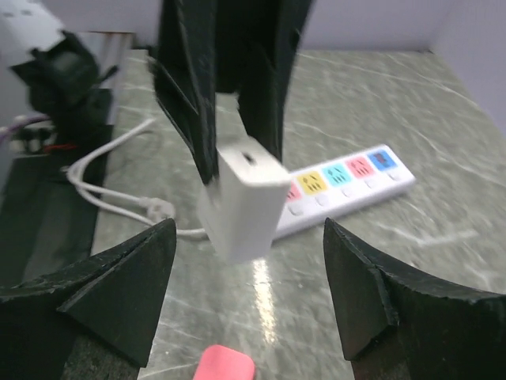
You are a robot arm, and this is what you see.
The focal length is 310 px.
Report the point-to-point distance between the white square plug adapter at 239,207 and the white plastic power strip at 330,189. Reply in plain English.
I'd say 30.1 cm.
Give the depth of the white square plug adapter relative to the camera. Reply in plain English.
Close to 15.8 cm.
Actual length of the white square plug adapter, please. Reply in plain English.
It comes to about 7.1 cm.
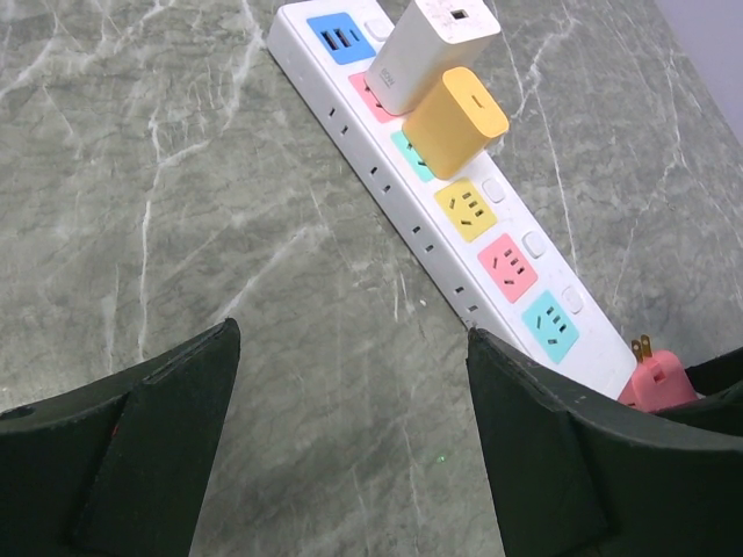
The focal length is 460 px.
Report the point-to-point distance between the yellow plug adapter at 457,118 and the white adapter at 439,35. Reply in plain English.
I'd say 4.0 cm.
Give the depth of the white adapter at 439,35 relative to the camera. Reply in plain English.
Close to 21.7 cm.
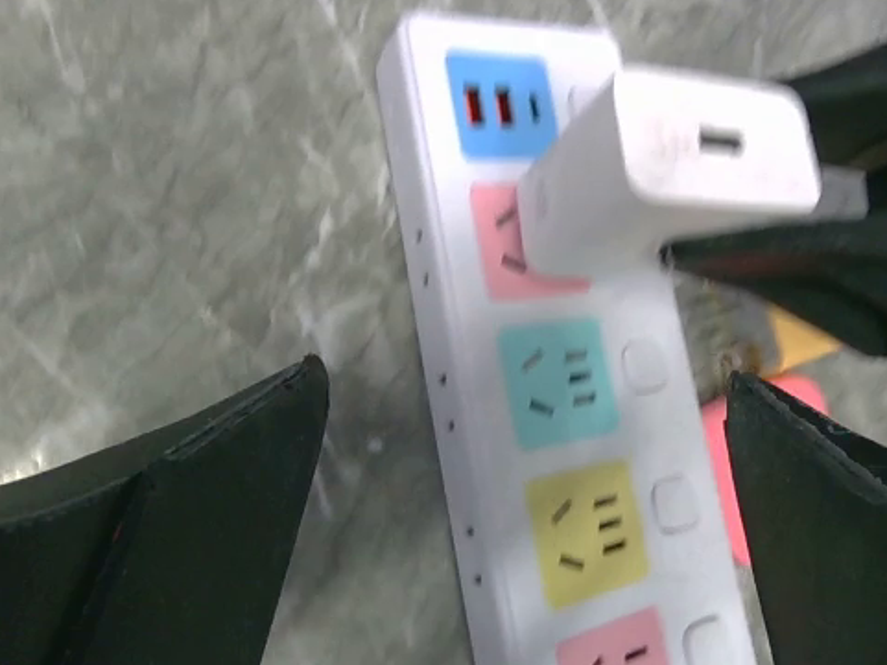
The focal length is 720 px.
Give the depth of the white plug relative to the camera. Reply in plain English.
Close to 15.6 cm.
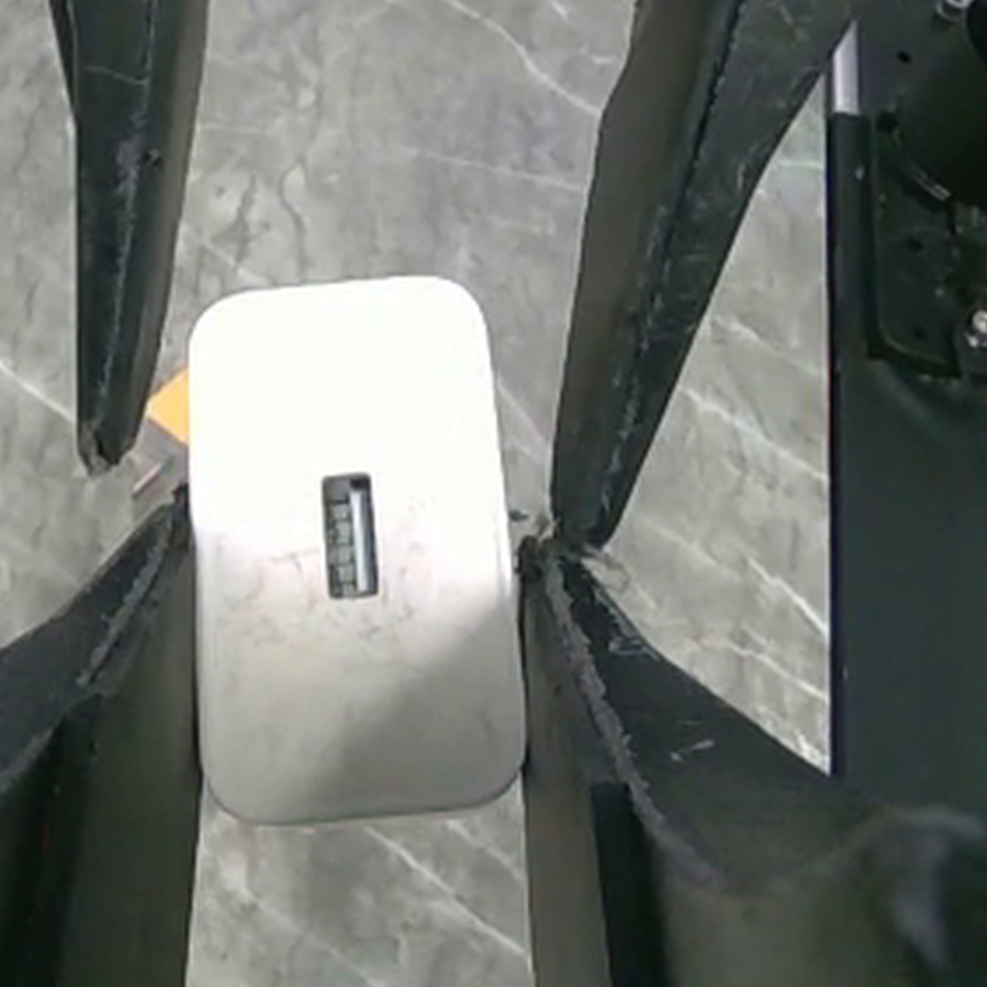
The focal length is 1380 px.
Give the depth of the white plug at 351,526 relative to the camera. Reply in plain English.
Close to 13.7 cm.
